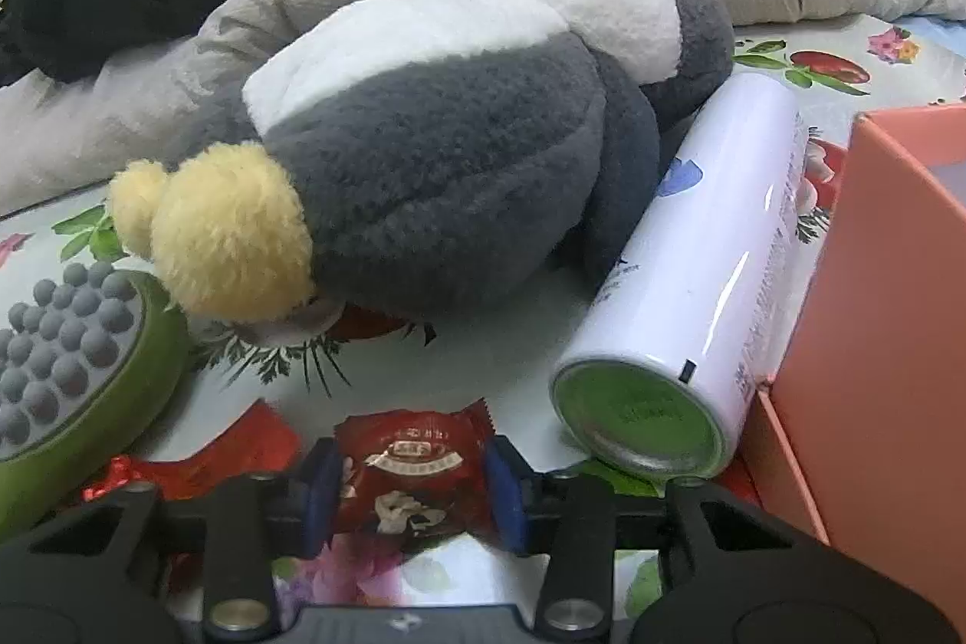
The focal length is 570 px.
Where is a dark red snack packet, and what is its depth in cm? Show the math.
Position in the image: (414, 468)
Edges: (409, 410), (419, 540)
Apparent size = sqrt((419 - 409)^2 + (540 - 410)^2) = 130 px
Real size ≈ 3.6 cm
Distance from the camera = focal length * real size / apparent size = 570 * 3.6 / 130 = 15.8 cm
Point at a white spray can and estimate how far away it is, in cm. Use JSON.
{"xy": [652, 385], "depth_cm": 13.8}
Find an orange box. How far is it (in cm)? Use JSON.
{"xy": [878, 441], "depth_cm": 8.7}
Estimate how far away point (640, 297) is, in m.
0.149
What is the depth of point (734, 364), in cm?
13.5
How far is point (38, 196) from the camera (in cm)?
39.5
